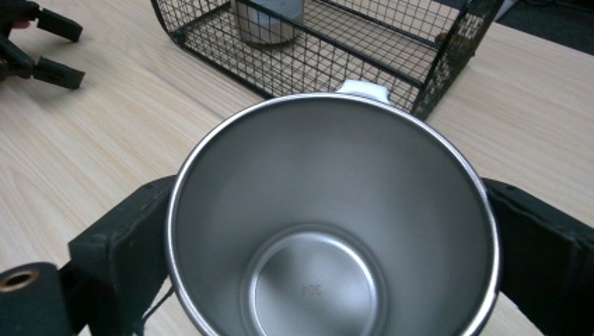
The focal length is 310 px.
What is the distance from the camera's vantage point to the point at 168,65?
0.365 m

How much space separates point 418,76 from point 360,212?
29.7 centimetres

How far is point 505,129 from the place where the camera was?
12.23 inches

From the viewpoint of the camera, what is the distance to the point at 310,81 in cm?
34.6

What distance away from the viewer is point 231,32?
0.399 metres

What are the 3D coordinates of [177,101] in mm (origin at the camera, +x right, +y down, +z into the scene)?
(-130, -72, 332)

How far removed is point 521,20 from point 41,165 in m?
2.069

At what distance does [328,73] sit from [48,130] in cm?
30.1

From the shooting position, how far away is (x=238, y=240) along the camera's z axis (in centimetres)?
10.0

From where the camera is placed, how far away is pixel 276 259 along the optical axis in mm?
114

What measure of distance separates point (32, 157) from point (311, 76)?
292mm

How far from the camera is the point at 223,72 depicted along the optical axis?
1.151ft

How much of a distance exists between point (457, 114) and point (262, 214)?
0.292 m

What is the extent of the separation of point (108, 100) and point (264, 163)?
313 mm

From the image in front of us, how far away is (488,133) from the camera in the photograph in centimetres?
30.7

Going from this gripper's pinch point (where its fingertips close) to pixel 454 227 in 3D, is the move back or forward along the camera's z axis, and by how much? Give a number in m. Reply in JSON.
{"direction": "back", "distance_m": 0.029}

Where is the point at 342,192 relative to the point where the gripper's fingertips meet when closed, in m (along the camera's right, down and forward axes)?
(0.008, 0.002, -0.003)

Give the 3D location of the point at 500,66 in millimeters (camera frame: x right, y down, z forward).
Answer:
(248, -123, 367)

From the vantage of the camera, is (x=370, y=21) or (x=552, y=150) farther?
(x=370, y=21)

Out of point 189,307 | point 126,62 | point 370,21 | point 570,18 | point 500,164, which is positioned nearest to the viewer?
point 189,307

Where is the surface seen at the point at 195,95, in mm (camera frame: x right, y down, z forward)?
(-112, -79, 336)

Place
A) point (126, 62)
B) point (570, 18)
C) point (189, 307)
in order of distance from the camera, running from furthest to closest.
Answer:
1. point (570, 18)
2. point (126, 62)
3. point (189, 307)

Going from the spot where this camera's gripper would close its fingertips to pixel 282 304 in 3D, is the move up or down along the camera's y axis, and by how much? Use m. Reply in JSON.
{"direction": "down", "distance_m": 0.039}

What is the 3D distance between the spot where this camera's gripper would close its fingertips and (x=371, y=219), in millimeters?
22

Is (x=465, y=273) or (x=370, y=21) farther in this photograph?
(x=370, y=21)

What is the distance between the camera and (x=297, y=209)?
0.114 metres

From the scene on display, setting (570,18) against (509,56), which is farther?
(570,18)
